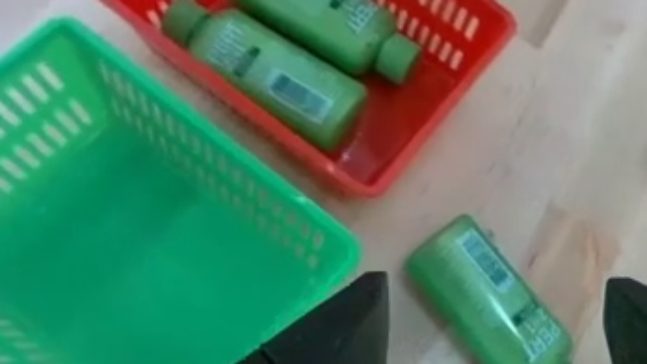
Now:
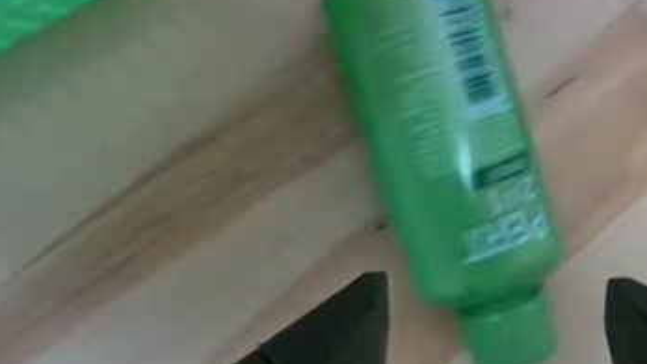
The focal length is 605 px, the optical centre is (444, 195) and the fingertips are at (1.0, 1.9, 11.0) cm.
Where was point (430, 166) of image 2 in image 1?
[490, 322]
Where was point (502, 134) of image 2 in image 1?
[517, 294]
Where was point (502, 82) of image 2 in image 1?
[507, 268]
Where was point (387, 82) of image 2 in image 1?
[457, 291]
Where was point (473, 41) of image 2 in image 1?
[487, 257]
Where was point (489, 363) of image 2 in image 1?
out of view
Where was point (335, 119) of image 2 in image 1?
[433, 321]
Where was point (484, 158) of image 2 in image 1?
[514, 309]
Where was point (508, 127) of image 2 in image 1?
[519, 289]
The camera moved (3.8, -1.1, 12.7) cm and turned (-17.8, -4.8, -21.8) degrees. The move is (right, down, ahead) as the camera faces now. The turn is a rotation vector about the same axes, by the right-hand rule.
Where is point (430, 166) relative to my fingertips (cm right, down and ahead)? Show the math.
Match in image 1: (490, 322)
Lens distortion: small
Without the rotation = (490, 322) rotated by (17.8, 4.8, 21.8) degrees = (524, 154)
Parallax in x = 524 − 430 = 94 px
Pixels from centre = 524 − 444 = 80 px
Depth = (focal length × move right − pixels from centre × move ahead) ÷ parallax = (605 × 3.8 − 80 × 12.7) ÷ 94 = (2299 − 1016) ÷ 94 = 1283 ÷ 94 = 13.6 cm
Right of the camera = (x − centre x) × depth ÷ focal length = (430 − 444) × 13.6 ÷ 605 = -0.3 cm
Down from the camera = (y − centre y) × depth ÷ focal length = (166 − 195) × 13.6 ÷ 605 = -0.7 cm
Offset = (right, down, depth) − fingertips = (-0.3, -0.7, 13.6) − (1.0, 1.9, 11.0) = (-1.3, -2.6, 2.6) cm
Between the fingers? no
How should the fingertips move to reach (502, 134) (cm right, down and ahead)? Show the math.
Match in image 1: (517, 294)
Lens distortion: small
Without the rotation = (517, 294) rotated by (17.8, 4.8, 21.8) degrees = (561, 139)
Parallax in x = 561 − 502 = 59 px
Pixels from centre = 561 − 444 = 117 px
Depth = (focal length × move right − pixels from centre × move ahead) ÷ parallax = (605 × 3.8 − 117 × 12.7) ÷ 59 = (2299 − 1485.9) ÷ 59 = 813.1 ÷ 59 = 13.8 cm
Right of the camera = (x − centre x) × depth ÷ focal length = (502 − 444) × 13.8 ÷ 605 = 1.3 cm
Down from the camera = (y − centre y) × depth ÷ focal length = (134 − 195) × 13.8 ÷ 605 = -1.4 cm
Offset = (right, down, depth) − fingertips = (1.3, -1.4, 13.8) − (1.0, 1.9, 11.0) = (0.3, -3.3, 2.8) cm
Between the fingers? no
